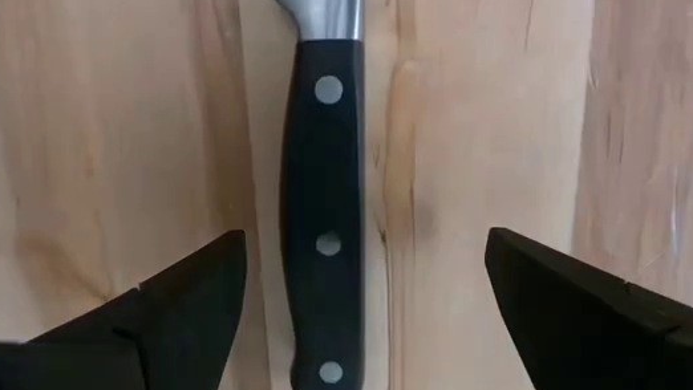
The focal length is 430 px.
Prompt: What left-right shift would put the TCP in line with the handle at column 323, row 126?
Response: left: 0.013 m

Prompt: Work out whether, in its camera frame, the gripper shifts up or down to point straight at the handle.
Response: up

